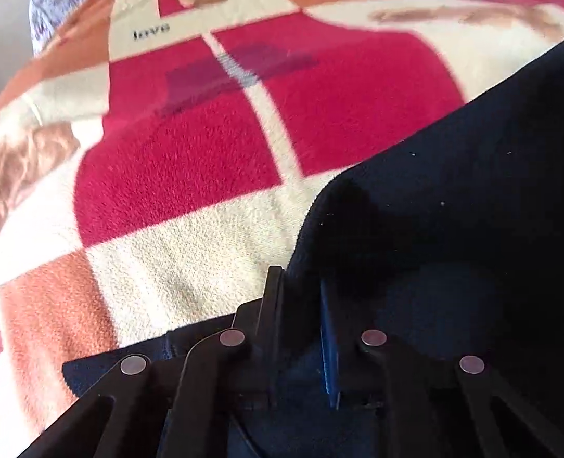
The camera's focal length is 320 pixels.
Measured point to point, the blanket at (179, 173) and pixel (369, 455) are seven inches apart.
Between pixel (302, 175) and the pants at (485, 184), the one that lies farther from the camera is pixel (302, 175).
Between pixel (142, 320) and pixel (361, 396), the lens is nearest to pixel (361, 396).
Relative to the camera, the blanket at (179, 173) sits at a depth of seven inches.
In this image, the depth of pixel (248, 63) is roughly eleven inches.
